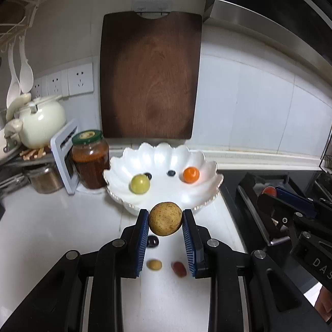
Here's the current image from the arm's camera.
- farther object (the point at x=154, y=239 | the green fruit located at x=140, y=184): The green fruit located at x=140, y=184
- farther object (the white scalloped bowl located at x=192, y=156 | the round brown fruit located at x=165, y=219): The white scalloped bowl
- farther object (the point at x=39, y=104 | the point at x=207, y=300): The point at x=39, y=104
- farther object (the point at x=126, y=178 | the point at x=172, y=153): The point at x=172, y=153
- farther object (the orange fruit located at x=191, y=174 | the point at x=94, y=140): The orange fruit located at x=191, y=174
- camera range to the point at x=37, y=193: 356 millimeters
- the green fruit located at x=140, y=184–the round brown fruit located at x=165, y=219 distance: 263 millimeters
